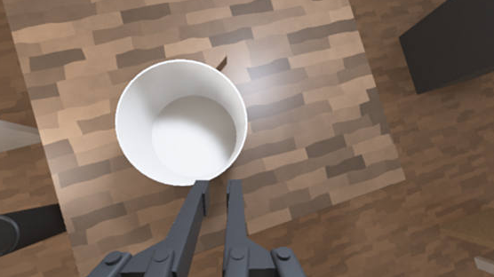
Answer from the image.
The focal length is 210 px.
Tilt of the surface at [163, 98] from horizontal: 86°
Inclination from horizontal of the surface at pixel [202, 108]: 0°
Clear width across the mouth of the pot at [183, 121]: 23 centimetres
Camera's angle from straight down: 11°
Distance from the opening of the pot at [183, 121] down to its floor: 15 centimetres
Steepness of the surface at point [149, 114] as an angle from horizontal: 86°
